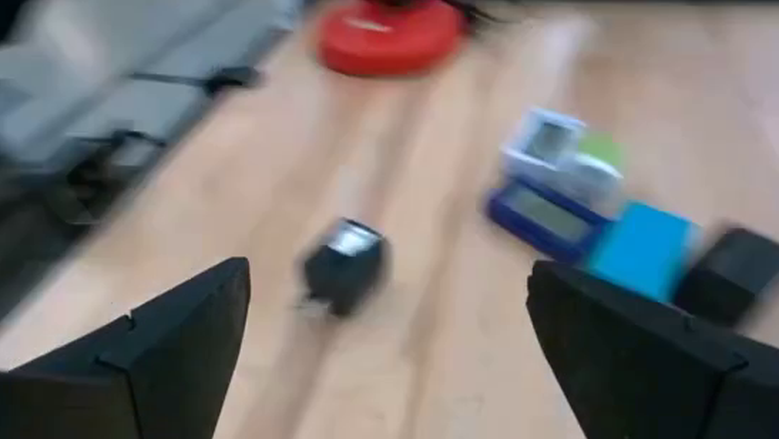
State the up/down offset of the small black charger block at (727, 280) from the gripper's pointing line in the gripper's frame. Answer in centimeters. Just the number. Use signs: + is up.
-5
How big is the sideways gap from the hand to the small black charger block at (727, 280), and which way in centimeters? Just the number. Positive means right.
16
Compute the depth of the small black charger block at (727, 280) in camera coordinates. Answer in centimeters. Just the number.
20
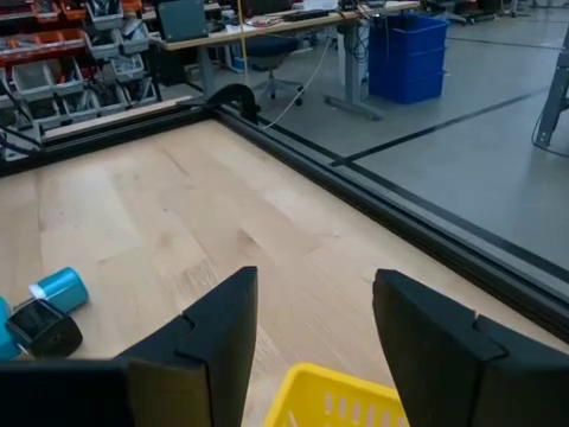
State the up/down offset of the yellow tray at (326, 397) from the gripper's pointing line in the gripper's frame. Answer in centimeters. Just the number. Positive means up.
-9
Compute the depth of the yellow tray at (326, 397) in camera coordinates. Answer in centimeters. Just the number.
19
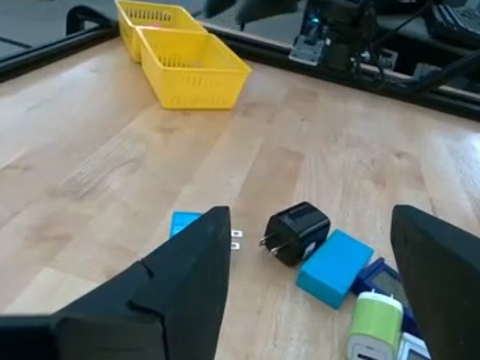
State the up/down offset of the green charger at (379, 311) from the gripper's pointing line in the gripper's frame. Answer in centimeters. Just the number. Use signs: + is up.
-13
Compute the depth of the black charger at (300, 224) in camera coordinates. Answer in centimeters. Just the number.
31
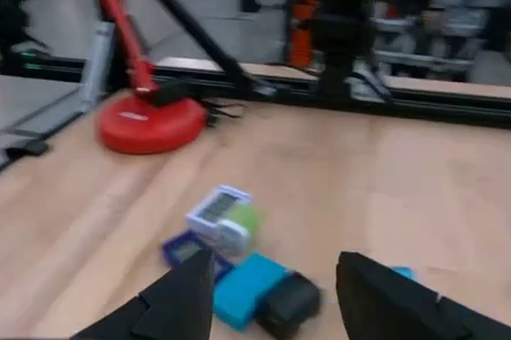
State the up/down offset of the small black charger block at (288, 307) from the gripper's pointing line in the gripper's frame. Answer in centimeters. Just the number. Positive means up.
-10
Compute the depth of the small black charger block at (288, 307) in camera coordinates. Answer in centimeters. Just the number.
25
